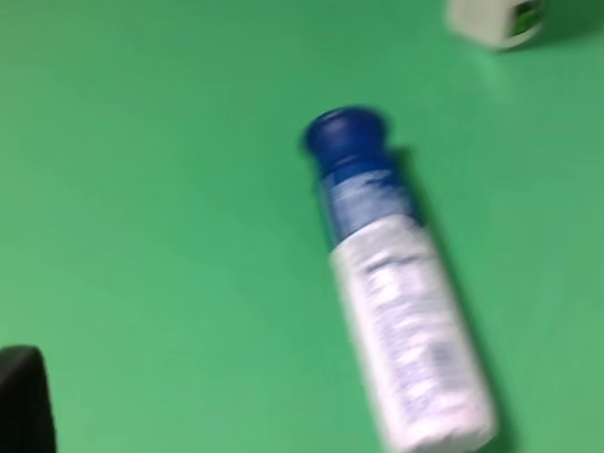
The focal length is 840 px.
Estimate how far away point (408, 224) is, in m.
0.385
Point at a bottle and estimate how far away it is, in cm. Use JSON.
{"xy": [425, 384], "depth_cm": 32.9}
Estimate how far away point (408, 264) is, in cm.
36.6
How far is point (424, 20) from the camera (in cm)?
53.1
